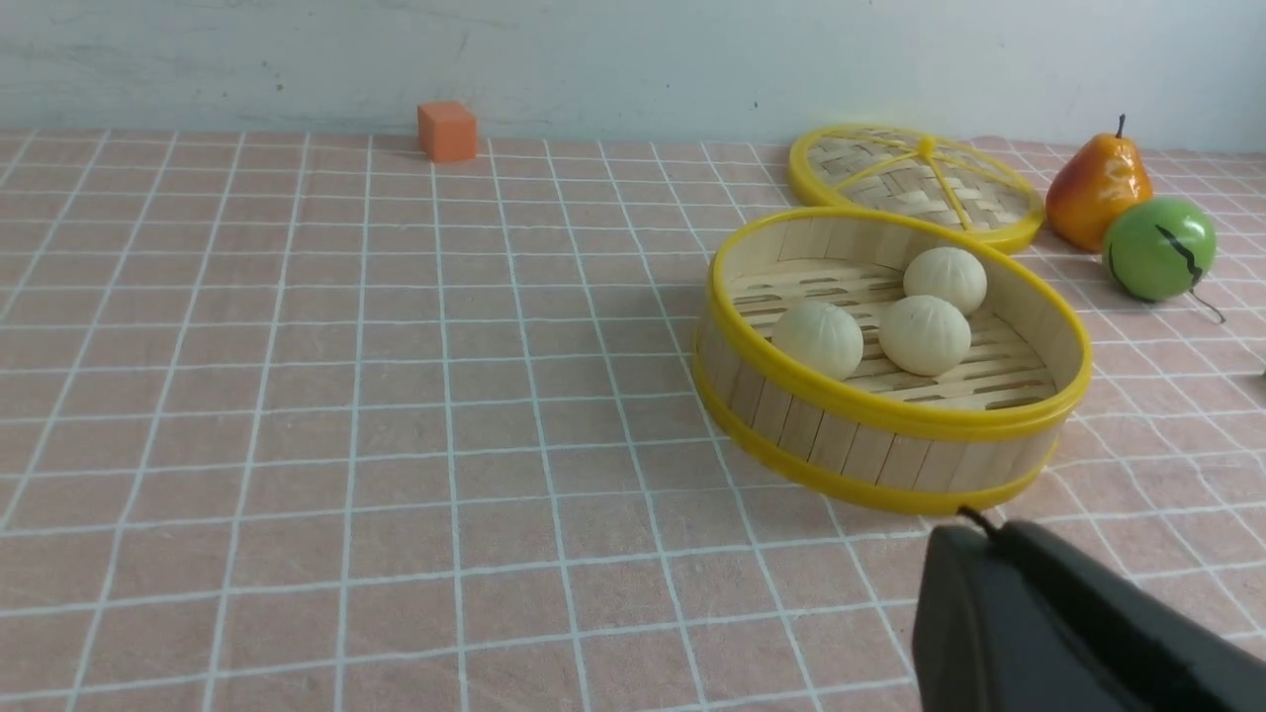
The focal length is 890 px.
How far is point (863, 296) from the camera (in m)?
0.587
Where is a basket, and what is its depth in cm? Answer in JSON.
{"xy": [907, 443], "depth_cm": 43.8}
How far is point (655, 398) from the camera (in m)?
0.519
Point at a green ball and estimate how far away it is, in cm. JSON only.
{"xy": [1162, 238], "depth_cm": 63.9}
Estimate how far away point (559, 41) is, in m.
0.729
